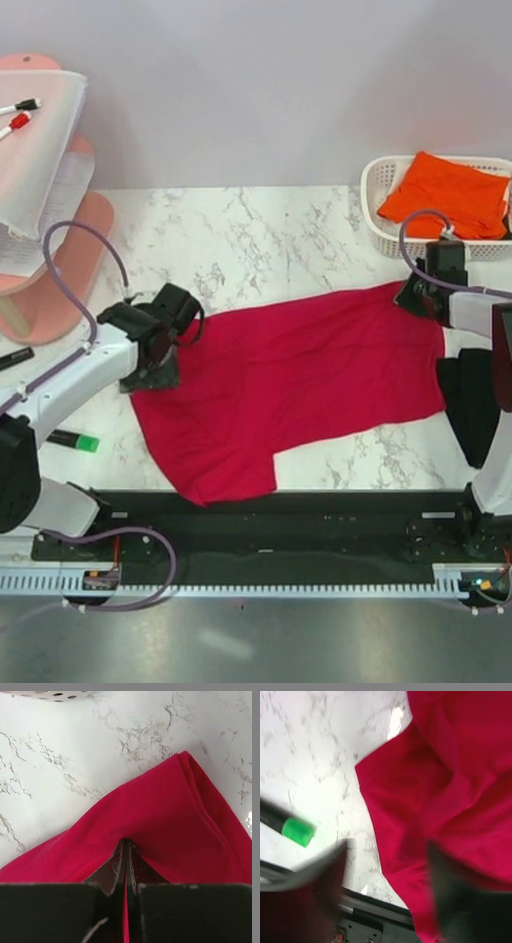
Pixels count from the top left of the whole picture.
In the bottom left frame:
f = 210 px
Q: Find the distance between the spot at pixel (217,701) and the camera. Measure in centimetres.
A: Approx. 11.4 cm.
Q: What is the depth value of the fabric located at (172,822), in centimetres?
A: Approx. 12.9 cm.
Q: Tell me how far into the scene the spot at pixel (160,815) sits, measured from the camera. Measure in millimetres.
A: Approx. 130 mm.
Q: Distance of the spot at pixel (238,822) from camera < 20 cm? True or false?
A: True.
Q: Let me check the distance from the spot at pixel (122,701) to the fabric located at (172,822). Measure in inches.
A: Approx. 3.4 in.
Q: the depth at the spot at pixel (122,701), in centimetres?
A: Approx. 13.8 cm.
